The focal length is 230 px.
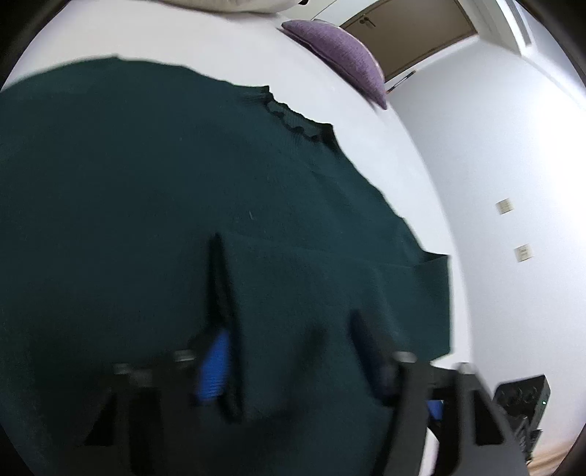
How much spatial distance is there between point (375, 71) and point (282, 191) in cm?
67.2

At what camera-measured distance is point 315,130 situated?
227 millimetres

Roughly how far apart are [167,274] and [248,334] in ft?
0.15

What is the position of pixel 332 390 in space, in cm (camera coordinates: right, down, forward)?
(2.4, 8.5, 12.1)

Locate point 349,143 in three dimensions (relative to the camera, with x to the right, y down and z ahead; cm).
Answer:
(8.2, -16.5, 29.9)

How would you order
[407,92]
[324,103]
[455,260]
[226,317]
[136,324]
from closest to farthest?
[136,324]
[226,317]
[324,103]
[455,260]
[407,92]

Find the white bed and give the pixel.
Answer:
[183,37]

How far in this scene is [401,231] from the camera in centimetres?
27.9

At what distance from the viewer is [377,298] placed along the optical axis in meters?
0.18

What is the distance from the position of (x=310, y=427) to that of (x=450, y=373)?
0.08 metres

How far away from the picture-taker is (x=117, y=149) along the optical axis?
0.269ft

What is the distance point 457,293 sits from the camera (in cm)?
46.3

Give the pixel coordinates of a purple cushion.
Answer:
[341, 55]

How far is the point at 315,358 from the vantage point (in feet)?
0.40

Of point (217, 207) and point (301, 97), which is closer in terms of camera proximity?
point (217, 207)

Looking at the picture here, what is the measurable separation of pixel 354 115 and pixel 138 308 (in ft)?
1.56

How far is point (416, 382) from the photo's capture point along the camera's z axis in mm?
60

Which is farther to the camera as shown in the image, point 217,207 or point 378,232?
point 378,232

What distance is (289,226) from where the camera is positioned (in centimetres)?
14.8
